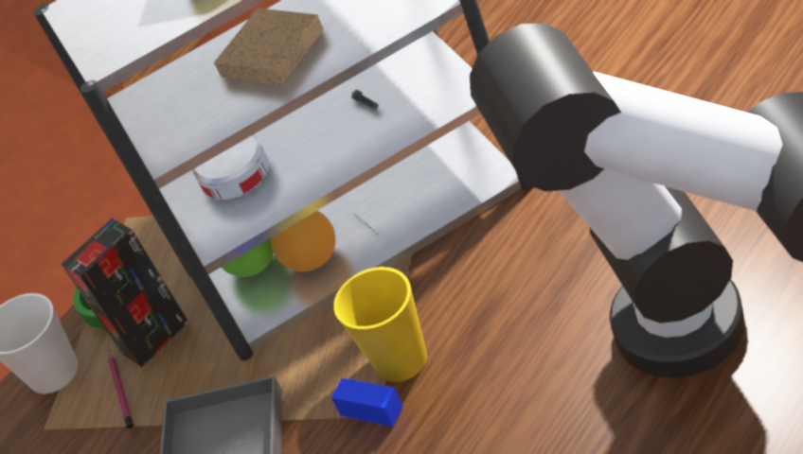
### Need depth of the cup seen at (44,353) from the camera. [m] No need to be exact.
1.7 metres

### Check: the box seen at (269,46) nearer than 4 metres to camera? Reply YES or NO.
YES

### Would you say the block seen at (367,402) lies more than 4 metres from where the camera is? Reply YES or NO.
NO

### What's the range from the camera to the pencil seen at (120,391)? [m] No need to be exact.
1.7 metres

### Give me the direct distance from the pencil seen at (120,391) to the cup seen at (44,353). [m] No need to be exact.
0.1 metres

